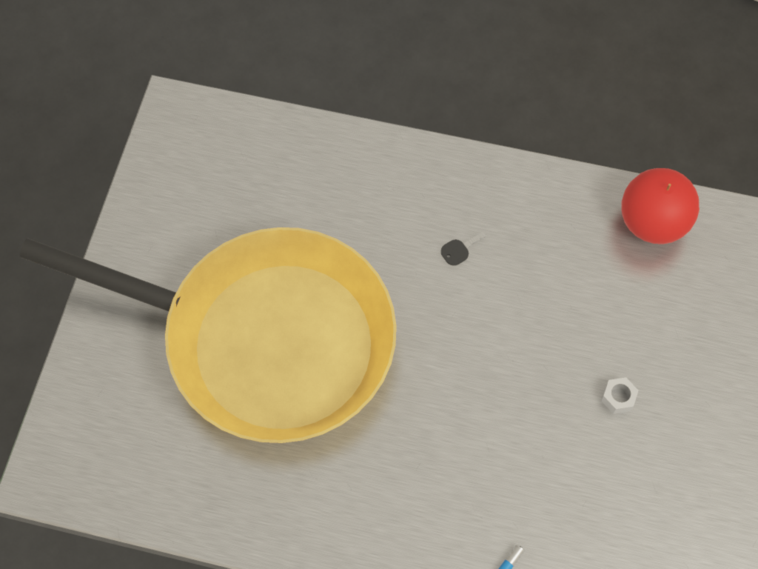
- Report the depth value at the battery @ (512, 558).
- 1.2m.
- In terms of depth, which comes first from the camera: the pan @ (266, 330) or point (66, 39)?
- The pan @ (266, 330).
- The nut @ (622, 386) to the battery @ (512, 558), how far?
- 0.2m.
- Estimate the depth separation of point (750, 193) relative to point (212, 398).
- 0.8m.
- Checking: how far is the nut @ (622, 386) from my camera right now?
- 1.3m.
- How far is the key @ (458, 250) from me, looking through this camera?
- 1.3m.
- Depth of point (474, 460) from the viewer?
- 1.2m.
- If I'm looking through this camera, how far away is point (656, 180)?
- 1.3m.
